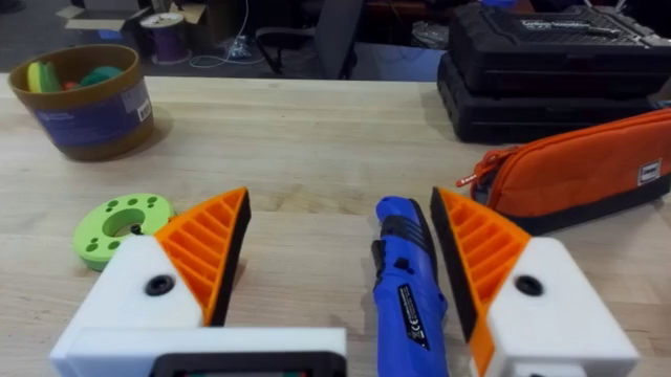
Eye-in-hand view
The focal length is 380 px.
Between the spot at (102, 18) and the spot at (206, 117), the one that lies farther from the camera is the spot at (102, 18).
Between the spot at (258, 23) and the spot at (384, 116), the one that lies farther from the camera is the spot at (258, 23).
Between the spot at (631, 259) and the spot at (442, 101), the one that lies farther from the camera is the spot at (442, 101).
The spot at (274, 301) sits 32 centimetres from the camera.
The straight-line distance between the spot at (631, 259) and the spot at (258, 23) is 312 centimetres.
